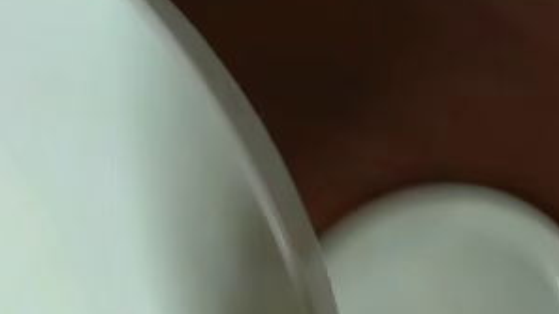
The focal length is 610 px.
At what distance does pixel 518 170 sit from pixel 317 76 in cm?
11.9

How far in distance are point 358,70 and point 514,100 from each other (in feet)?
0.28

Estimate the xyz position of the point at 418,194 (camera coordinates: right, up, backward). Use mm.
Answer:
(73, -20, -314)

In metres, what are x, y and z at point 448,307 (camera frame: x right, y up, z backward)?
(0.088, -0.078, -0.308)

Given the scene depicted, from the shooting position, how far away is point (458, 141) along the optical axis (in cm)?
31.7

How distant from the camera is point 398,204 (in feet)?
1.02

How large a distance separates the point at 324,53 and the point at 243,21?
0.141 feet

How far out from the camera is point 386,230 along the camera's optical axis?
30.5 centimetres

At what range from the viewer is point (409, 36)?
0.32m

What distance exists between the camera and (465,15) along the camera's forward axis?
319 millimetres

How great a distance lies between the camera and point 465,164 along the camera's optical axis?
31.7 centimetres

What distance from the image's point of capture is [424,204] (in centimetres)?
31.0

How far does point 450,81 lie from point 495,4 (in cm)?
4.8

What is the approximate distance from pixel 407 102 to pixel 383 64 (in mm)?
23

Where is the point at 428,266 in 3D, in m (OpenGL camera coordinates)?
(0.076, -0.056, -0.306)

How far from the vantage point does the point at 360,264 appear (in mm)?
301

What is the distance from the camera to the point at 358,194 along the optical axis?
31.1 centimetres
